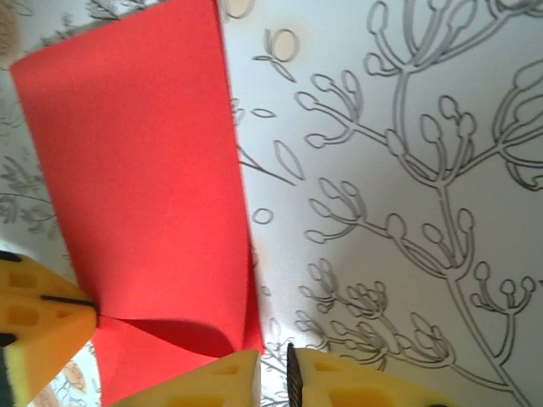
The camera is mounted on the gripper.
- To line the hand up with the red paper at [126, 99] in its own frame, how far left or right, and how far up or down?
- 4.6 cm left / 5.8 cm up.
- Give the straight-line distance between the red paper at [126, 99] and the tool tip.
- ~9.0 cm.
